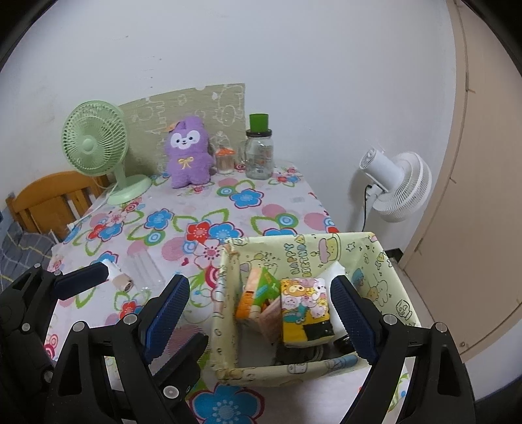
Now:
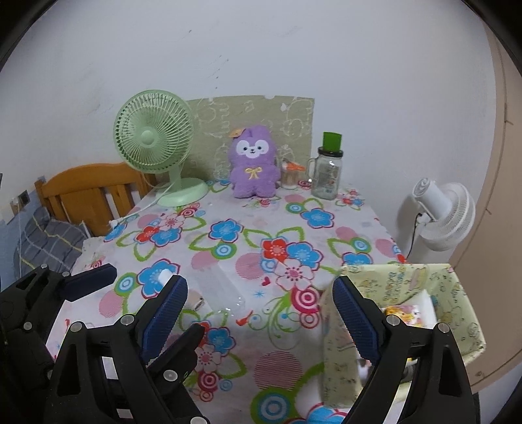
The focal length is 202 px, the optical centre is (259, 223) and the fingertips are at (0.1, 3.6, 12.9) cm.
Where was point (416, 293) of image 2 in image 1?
[329, 265]
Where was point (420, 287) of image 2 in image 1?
[335, 259]
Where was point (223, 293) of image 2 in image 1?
[148, 274]
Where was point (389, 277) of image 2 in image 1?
[286, 249]
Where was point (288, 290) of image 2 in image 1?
[203, 268]
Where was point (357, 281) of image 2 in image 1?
[249, 254]
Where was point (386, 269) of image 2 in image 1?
[279, 240]
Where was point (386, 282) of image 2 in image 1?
[285, 255]
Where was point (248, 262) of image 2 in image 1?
[173, 245]
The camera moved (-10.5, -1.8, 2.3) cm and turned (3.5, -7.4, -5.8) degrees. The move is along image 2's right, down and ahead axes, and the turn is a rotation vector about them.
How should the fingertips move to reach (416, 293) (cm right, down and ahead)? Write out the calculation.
In image 1: (329, 265)
Lens distortion: too large to triangulate
Depth ≈ 21.7 cm
Right of the camera ≈ 23.3 cm
Down from the camera ≈ 10.3 cm
From the fingertips = (right, down, depth) − fingertips = (23.3, 10.3, 21.7) − (0.1, 3.6, 12.9) = (23.2, 6.7, 8.8) cm
Is that point where the fingertips would close? no
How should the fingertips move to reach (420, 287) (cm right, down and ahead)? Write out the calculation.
In image 1: (335, 259)
Lens distortion: too large to triangulate
Depth ≈ 21.2 cm
Right of the camera ≈ 23.5 cm
Down from the camera ≈ 9.3 cm
From the fingertips = (right, down, depth) − fingertips = (23.5, 9.3, 21.2) − (0.1, 3.6, 12.9) = (23.4, 5.7, 8.3) cm
Is that point where the fingertips would close? no
